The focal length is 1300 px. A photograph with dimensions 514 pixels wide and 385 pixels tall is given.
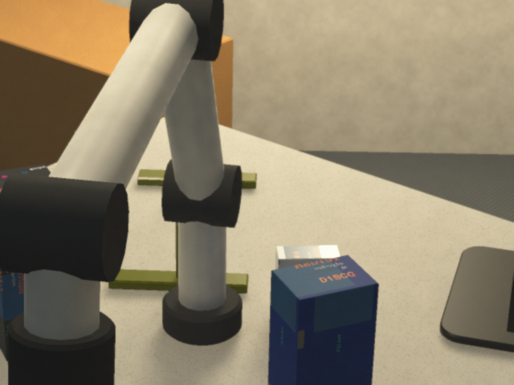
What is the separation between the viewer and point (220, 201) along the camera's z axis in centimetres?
131.8

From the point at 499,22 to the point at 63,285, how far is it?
3330 millimetres

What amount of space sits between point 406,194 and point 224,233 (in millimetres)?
444

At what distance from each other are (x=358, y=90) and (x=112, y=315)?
107.94 inches

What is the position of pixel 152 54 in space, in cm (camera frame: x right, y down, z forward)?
(-8.3, -11.0, 103.9)

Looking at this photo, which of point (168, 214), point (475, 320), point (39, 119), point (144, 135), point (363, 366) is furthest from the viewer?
point (39, 119)

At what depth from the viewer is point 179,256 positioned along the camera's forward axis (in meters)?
1.378

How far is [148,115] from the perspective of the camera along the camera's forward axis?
0.975m

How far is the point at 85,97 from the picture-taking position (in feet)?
10.456

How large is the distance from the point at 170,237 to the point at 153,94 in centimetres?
62.8

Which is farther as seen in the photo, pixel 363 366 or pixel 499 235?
pixel 499 235

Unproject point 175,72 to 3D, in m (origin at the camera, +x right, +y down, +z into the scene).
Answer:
(-0.066, -0.098, 1.053)

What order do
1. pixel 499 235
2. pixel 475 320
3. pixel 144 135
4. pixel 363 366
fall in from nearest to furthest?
pixel 144 135
pixel 363 366
pixel 475 320
pixel 499 235

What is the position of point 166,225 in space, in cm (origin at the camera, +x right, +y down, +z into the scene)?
(-11.4, 4.2, 164.0)

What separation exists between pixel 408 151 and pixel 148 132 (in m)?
3.272

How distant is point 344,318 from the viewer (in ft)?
3.959

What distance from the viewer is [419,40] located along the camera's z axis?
402.8cm

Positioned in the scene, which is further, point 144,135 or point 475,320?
point 475,320

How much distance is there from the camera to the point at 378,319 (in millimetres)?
1444

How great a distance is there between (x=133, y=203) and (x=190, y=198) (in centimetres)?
38.6

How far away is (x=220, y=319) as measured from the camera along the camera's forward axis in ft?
4.516

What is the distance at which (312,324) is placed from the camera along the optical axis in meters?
1.194

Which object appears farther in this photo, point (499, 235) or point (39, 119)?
point (39, 119)
